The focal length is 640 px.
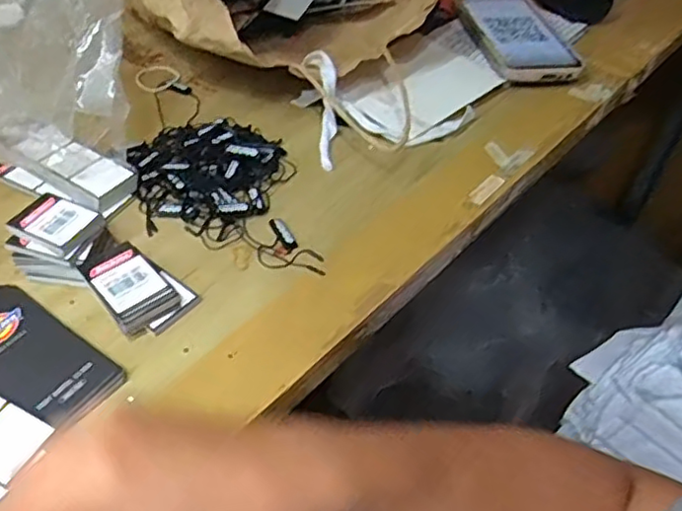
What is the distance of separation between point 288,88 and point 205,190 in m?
0.160

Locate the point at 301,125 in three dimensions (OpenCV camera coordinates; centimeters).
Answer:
(-3.4, -10.7, 52.7)

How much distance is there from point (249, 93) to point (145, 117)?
9.5cm

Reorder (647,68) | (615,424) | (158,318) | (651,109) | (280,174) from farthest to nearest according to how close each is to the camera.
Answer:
(651,109)
(615,424)
(647,68)
(280,174)
(158,318)

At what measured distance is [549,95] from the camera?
1.925 feet

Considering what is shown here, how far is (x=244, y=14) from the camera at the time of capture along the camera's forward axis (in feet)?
2.008

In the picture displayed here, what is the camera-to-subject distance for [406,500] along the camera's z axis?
0.252 m

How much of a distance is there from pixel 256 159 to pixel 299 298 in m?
0.131

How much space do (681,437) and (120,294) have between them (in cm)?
61.4

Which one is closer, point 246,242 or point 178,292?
point 178,292

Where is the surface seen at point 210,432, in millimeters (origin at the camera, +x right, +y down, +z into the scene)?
(-46, 63, 222)

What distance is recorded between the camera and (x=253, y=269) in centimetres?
41.6

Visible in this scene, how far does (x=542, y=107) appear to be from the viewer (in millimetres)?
578

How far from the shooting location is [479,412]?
0.966 m

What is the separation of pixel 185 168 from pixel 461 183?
0.685ft

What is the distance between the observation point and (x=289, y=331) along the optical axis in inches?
15.12

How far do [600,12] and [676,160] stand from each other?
0.754 metres

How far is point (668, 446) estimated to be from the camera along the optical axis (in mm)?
717

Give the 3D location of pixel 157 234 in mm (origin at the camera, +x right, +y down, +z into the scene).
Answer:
(-128, -15, 435)

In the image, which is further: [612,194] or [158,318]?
[612,194]

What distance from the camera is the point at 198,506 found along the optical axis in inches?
7.66

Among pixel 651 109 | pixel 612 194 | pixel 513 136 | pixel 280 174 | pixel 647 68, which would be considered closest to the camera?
pixel 280 174

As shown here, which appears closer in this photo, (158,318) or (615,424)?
(158,318)
